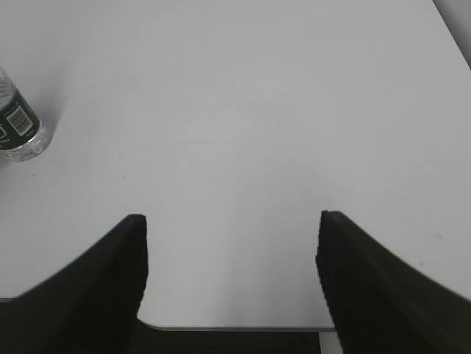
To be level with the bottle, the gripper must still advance 28.7 cm.
